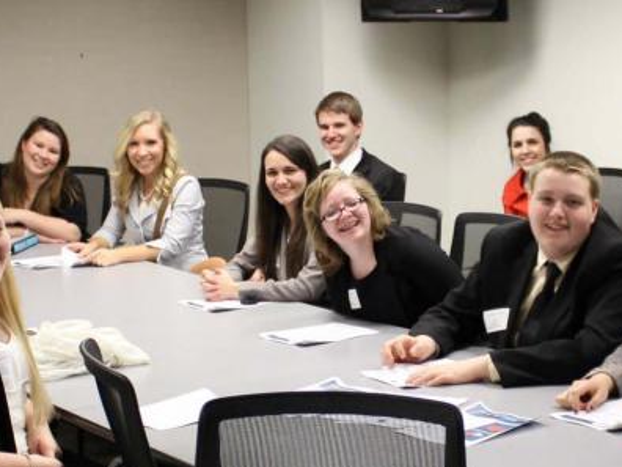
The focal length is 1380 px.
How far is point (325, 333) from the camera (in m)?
4.164
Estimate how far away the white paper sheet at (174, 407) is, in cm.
326.3
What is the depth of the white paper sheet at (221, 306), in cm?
478.5
